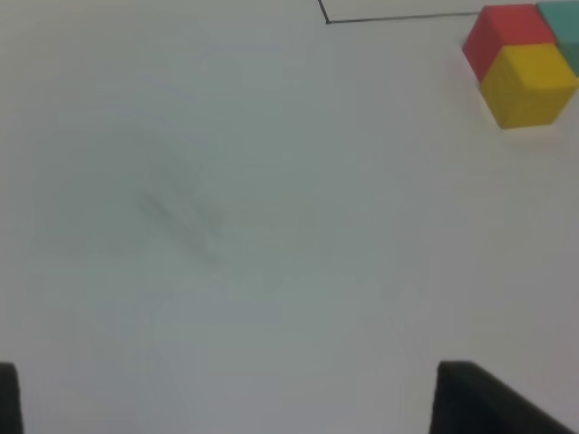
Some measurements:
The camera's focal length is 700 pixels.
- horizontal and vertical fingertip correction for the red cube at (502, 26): 0.178 metres right / 0.010 metres up
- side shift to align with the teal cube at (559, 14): 0.215 metres right
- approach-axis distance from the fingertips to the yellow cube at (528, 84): 0.314 metres
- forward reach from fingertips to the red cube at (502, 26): 0.349 metres
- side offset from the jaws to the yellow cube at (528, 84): 0.185 metres right
